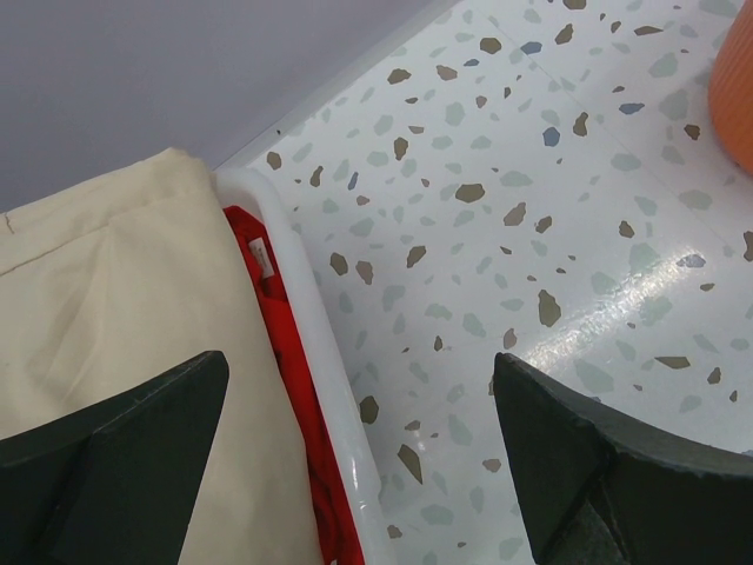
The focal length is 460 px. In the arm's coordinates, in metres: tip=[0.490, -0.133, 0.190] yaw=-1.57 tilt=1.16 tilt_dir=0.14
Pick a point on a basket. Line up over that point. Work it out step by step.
Basket: pixel (320, 353)
Spot straight below the gripper: (451, 394)
Gap right in the image ≈ -0.047 m
Gap up in the image ≈ 0.015 m
Image right, in the arm's axes = (cos(yaw), sin(yaw)) = (cos(-1.57), sin(-1.57)) = (0.001, -1.000)
Image up, in the arm's axes = (-sin(yaw), cos(yaw)) = (1.000, 0.001)
Move = gap right × image right + gap up × image up = -0.047 × (0.001, -1.000) + 0.015 × (1.000, 0.001) = (0.015, 0.047) m
Goal = tip + move = (0.490, -0.133) + (0.015, 0.047) = (0.505, -0.086) m
Length of the move = √(0.015² + 0.047²) = 0.049 m
Already lined up (within 0.02 m)? 0.049 ≥ 0.02, so no
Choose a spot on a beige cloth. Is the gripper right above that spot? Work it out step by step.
Beige cloth: pixel (106, 294)
Spot straight below the gripper: (451, 394)
Gap right in the image ≈ -0.142 m
Gap up in the image ≈ 0.042 m
Image right, in the arm's axes = (cos(yaw), sin(yaw)) = (cos(-1.57), sin(-1.57)) = (0.001, -1.000)
Image up, in the arm's axes = (-sin(yaw), cos(yaw)) = (1.000, 0.001)
Move = gap right × image right + gap up × image up = -0.142 × (0.001, -1.000) + 0.042 × (1.000, 0.001) = (0.042, 0.142) m
Goal = tip + move = (0.490, -0.133) + (0.042, 0.142) = (0.532, 0.009) m
Length of the move = √(0.042² + 0.142²) = 0.148 m
Lined up (within 0.02 m)? 0.148 ≥ 0.02, so no
